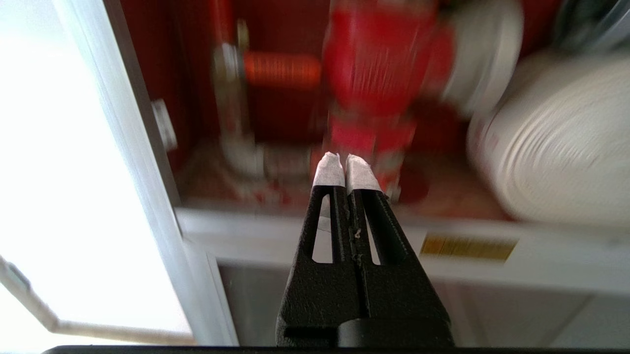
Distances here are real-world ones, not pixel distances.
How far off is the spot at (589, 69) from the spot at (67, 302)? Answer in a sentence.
Going straight from the spot at (67, 302) to the spot at (589, 69) covers 127.6 centimetres.
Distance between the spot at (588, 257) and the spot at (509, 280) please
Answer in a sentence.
Going straight from the spot at (588, 257) to the spot at (509, 280) covers 7.7 centimetres.
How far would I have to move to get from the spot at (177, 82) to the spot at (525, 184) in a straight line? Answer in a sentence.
The actual distance between the spot at (177, 82) and the spot at (525, 184) is close to 38.9 centimetres.
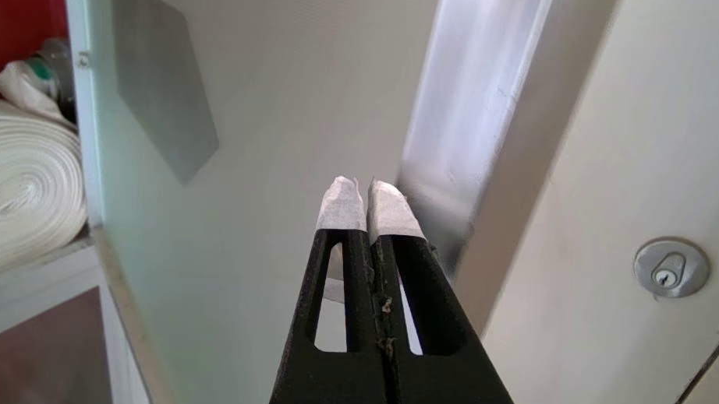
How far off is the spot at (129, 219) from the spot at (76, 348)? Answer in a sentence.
Going straight from the spot at (76, 348) to the spot at (129, 219) covers 29.5 centimetres.
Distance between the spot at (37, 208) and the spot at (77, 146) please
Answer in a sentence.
Going straight from the spot at (37, 208) to the spot at (77, 146) covers 9.5 centimetres.
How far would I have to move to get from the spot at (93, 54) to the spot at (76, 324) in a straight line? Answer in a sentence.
The actual distance between the spot at (93, 54) and the spot at (76, 324) is close to 40.0 centimetres.
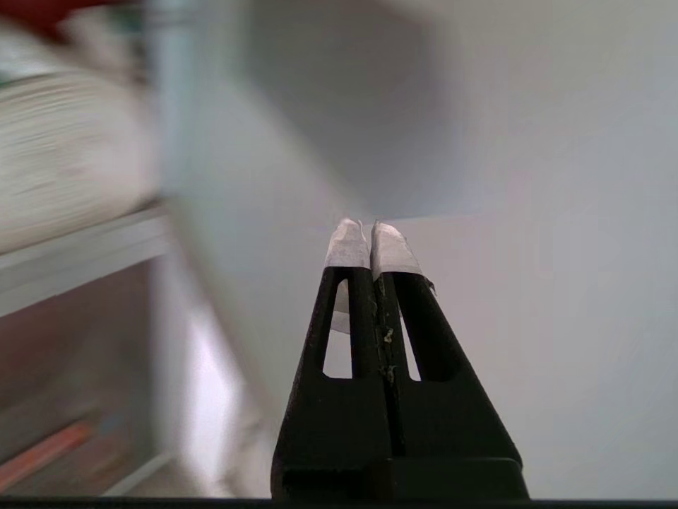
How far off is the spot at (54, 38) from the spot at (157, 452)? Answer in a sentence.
Going straight from the spot at (157, 452) to the spot at (54, 38) covers 96.7 centimetres.
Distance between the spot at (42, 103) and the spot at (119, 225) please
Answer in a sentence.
Going straight from the spot at (42, 103) to the spot at (119, 225) covers 17.6 centimetres.
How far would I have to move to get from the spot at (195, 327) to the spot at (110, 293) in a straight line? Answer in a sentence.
The actual distance between the spot at (195, 327) and the spot at (110, 293) is close to 24.5 centimetres.
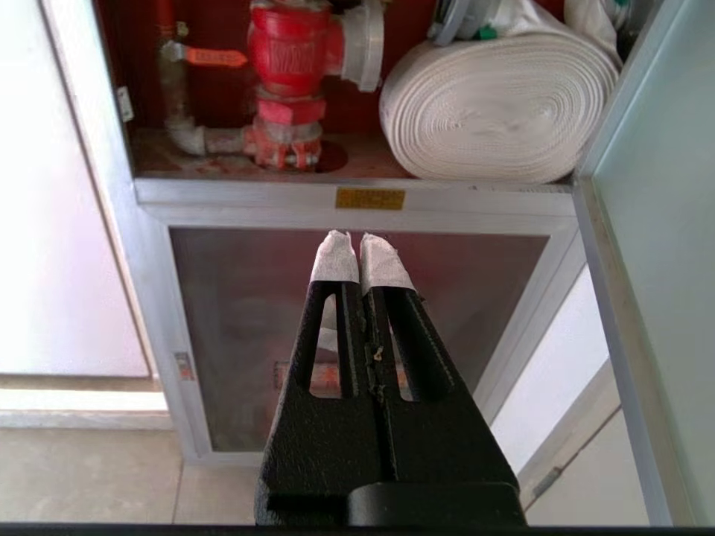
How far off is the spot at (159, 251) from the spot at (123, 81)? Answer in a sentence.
Going straight from the spot at (123, 81) to the spot at (159, 251) covers 24.5 centimetres.
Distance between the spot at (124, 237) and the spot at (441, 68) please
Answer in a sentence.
Going straight from the spot at (124, 237) to the spot at (441, 68) covers 48.5 centimetres.
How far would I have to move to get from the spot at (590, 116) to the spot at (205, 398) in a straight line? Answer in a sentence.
The actual distance between the spot at (590, 116) and the spot at (205, 398) is close to 83.8 centimetres.
